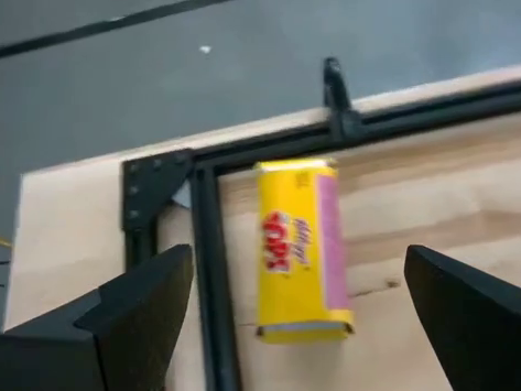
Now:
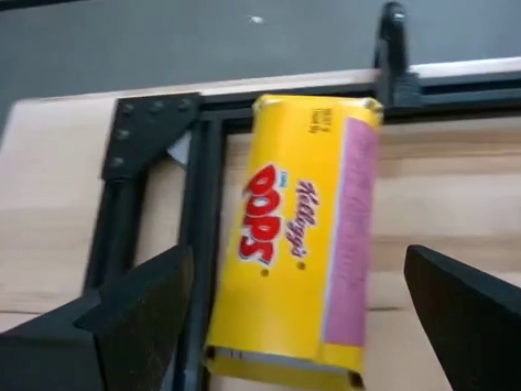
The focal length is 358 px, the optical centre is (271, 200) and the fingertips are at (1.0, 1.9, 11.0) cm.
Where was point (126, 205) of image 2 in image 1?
[146, 248]
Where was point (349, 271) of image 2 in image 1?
[334, 268]
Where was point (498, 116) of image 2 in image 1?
[424, 132]
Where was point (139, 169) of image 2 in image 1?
[150, 216]
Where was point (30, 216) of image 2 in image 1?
[61, 271]
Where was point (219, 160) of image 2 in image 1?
[216, 199]
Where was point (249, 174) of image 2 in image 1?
[260, 217]
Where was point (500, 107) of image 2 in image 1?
[424, 125]
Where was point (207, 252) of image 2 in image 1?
[222, 274]
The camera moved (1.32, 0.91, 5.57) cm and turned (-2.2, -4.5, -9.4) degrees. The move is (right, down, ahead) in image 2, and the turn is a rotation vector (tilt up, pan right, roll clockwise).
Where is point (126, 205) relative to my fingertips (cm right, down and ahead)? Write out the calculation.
Same point in image 1: (146, 248)
Lens distortion: small
With the camera's turn undone = (146, 248) rotated by (2.2, 4.5, 9.4) degrees = (172, 215)
Parallax in x = 172 - 126 = 46 px
Pixels from centre = 172 - 271 = -99 px
Depth = (focal length * move right - pixels from centre * move ahead) / parallax = (358 * 1.32 - (-99) * 5.57) / 46 = (472.56 - (-551.43)) / 46 = 1023.99 / 46 = 22.3 cm
Right of the camera = (x - centre x) * depth / focal length = (126 - 271) * 22.3 / 358 = -9.0 cm
Down from the camera = (y - centre y) * depth / focal length = (205 - 200) * 22.3 / 358 = 0.3 cm
From the fingertips = (right, down, depth) - fingertips = (-9.0, 0.3, 22.3) - (1.0, 1.9, 11.0) = (-10.0, -1.6, 11.3) cm
Would the fingertips close on that exact spot? no
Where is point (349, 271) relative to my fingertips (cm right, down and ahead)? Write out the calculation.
Same point in image 1: (334, 268)
Lens distortion: small
With the camera's turn undone = (334, 268) rotated by (2.2, 4.5, 9.4) degrees = (352, 267)
Parallax in y = 267 - 271 = -4 px, too small to triangulate
Estimated depth: about 7.7 cm
Right of the camera = (x - centre x) * depth / focal length = (349 - 271) * 7.7 / 358 = 1.7 cm
Down from the camera = (y - centre y) * depth / focal length = (271 - 200) * 7.7 / 358 = 1.5 cm
From the fingertips = (right, down, depth) - fingertips = (1.7, 1.5, 7.7) - (1.0, 1.9, 11.0) = (0.7, -0.4, -3.3) cm
Would the fingertips close on that exact spot? maybe
